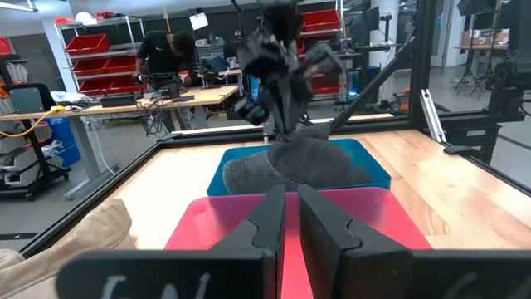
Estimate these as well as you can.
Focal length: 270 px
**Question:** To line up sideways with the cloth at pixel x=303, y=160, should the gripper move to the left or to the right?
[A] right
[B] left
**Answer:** [A] right

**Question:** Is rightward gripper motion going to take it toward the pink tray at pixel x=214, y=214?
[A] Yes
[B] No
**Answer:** [B] No

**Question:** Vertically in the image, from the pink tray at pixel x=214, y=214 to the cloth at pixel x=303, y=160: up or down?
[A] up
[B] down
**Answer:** [A] up

